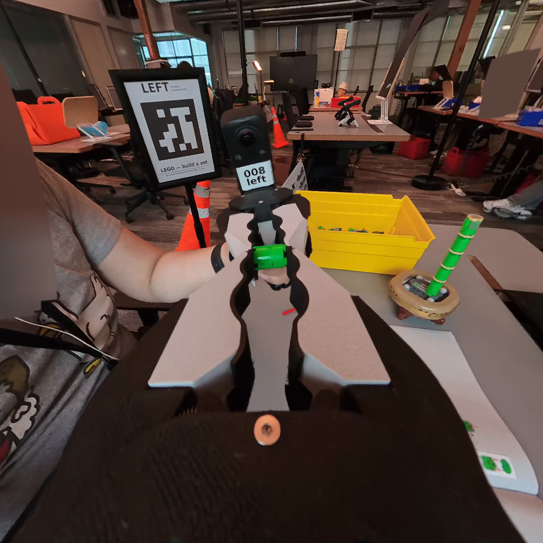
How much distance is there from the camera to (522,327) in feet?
1.246

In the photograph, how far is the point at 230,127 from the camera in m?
0.217

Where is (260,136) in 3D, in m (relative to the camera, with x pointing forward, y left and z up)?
(0.228, 0.011, 0.135)

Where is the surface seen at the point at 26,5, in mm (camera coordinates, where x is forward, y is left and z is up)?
(3849, 4145, 4494)

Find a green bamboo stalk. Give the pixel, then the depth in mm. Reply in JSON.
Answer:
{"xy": [451, 258], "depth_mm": 322}

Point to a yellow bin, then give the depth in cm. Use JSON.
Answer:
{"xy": [367, 249], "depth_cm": 45.8}

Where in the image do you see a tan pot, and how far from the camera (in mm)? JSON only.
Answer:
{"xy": [423, 305], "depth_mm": 355}

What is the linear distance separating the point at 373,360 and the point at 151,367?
0.067 meters

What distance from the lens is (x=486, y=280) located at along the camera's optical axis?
47.2 cm

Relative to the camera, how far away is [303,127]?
1684 mm

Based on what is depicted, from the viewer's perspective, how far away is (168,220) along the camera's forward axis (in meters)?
2.275

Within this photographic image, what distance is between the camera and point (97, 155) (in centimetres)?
203.9

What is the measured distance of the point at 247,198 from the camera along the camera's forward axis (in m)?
0.259

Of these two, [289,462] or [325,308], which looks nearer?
[289,462]

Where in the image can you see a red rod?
(288, 312)

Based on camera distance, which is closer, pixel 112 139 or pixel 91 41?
pixel 112 139

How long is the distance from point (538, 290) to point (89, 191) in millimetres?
3892

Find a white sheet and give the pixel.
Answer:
[458,396]

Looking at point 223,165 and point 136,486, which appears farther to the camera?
point 223,165

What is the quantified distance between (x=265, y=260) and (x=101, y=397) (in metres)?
0.102

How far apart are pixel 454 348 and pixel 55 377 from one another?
0.553 m

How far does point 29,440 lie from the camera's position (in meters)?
0.255
